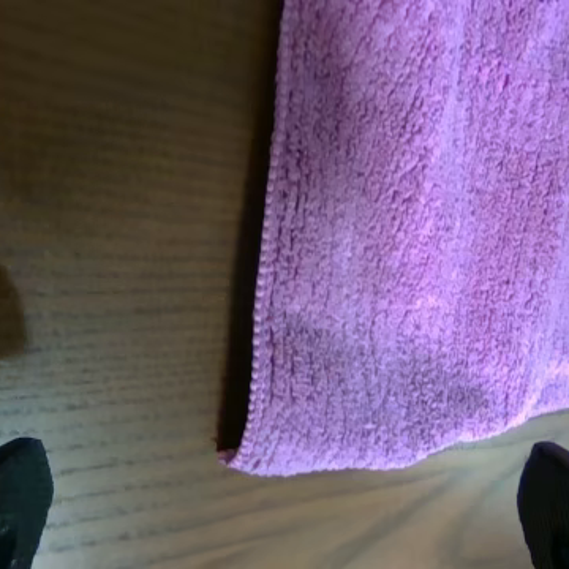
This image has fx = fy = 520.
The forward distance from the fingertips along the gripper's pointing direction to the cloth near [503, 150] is 111 mm.
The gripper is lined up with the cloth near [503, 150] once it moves 79 mm right and 36 mm up.
